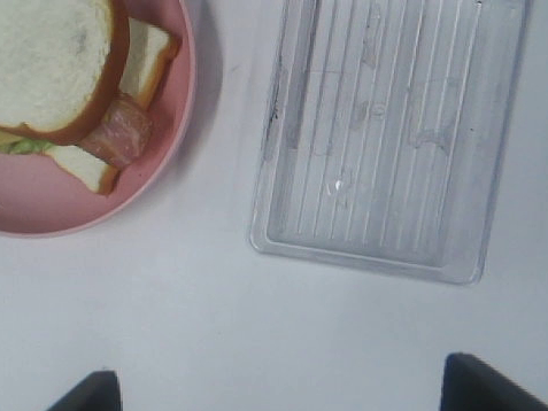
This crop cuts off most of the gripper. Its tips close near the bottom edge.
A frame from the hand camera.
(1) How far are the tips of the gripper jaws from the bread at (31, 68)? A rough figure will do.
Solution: about 27 centimetres
